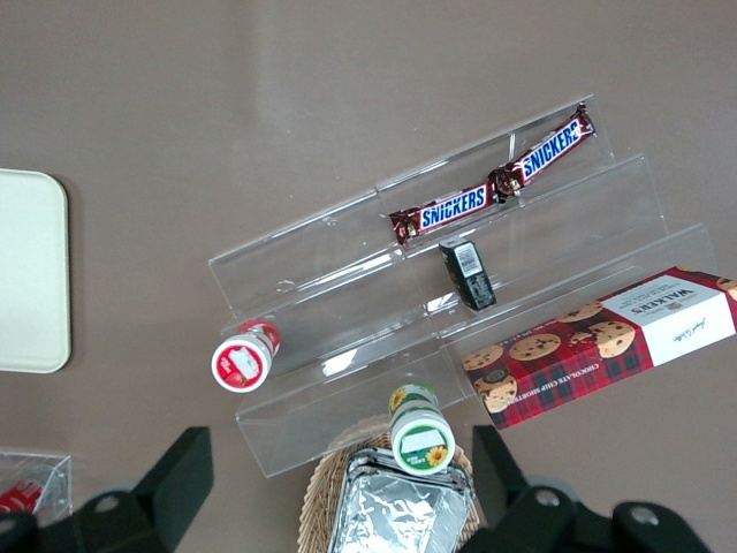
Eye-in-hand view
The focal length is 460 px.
<question>Camera distance of point <251, 68>?
(A) 86.5 cm
(B) 54.8 cm
(C) 34.7 cm</question>
<answer>(B)</answer>
<question>Guess how far point <151, 391> is from the lens.
(A) 18.2 cm
(B) 33.1 cm
(C) 10.0 cm
(D) 60.3 cm</question>
<answer>(D)</answer>
<question>Identify the one closer to the camera: point <583, 114> or point <138, 318>.
(A) point <583, 114>
(B) point <138, 318></question>
<answer>(A)</answer>
<question>Is it point <462, 263> or point <557, 125> that's closer to the camera?
(A) point <462, 263>
(B) point <557, 125></question>
<answer>(A)</answer>
<question>What's the straight distance from point <583, 114> over to point <138, 318>?
(A) 304.7 cm
(B) 58.6 cm
(C) 101.5 cm
(D) 175.8 cm</question>
<answer>(B)</answer>
<question>Give the 3D distance separating point <313, 116> and point <151, 391>.
(A) 41.1 cm
(B) 25.8 cm</question>
<answer>(A)</answer>
<question>How far away does point <313, 116> sit from the point where this was shot?
(A) 113.9 cm
(B) 13.4 cm
(C) 27.3 cm
(D) 55.8 cm</question>
<answer>(D)</answer>
